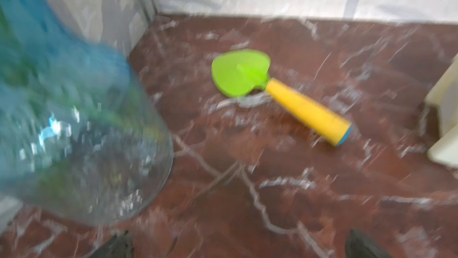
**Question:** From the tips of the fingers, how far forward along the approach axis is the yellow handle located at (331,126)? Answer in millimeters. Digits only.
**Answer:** 133

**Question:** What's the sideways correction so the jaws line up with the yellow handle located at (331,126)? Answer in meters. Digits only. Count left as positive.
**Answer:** -0.097

